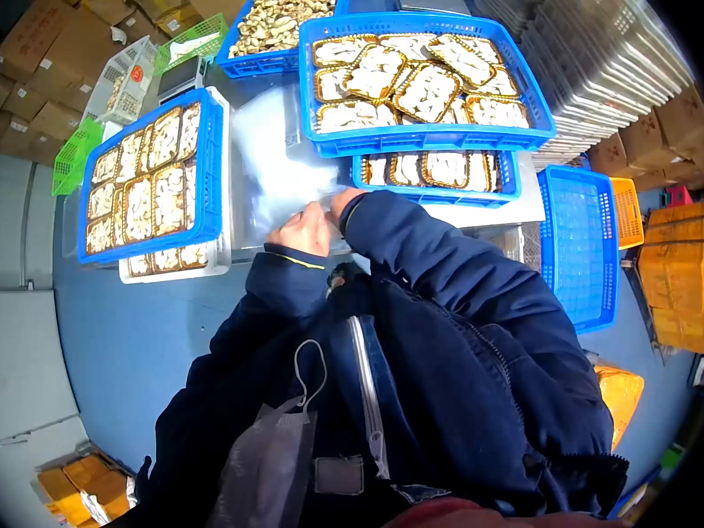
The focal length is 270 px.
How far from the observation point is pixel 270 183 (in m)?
0.659

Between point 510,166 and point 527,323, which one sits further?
point 510,166

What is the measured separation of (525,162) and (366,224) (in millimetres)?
639

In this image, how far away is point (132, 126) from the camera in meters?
0.555

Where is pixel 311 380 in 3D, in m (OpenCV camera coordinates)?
(-0.032, 0.097, 0.209)

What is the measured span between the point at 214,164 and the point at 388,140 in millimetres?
421

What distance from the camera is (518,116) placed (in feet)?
1.741

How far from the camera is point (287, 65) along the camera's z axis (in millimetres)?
682

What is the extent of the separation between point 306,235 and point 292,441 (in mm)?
256

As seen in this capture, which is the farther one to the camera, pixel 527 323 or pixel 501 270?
pixel 501 270

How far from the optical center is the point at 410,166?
62.8 cm

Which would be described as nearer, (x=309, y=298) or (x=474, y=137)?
(x=309, y=298)

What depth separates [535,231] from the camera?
3.168 feet

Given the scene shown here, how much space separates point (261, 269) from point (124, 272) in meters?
0.677

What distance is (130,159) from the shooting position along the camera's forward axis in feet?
1.832

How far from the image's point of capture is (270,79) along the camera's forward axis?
711 millimetres

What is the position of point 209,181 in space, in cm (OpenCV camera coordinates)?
(-33.5, -19.6, 55.9)

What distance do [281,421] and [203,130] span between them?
2.061 ft

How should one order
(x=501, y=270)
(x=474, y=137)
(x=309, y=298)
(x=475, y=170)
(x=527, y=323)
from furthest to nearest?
1. (x=475, y=170)
2. (x=474, y=137)
3. (x=309, y=298)
4. (x=501, y=270)
5. (x=527, y=323)

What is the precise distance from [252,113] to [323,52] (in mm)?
286

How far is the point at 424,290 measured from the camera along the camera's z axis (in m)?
0.349

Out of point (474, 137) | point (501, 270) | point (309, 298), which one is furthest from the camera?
point (474, 137)

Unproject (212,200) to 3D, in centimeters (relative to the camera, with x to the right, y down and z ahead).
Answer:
(-32.8, -15.0, 56.8)
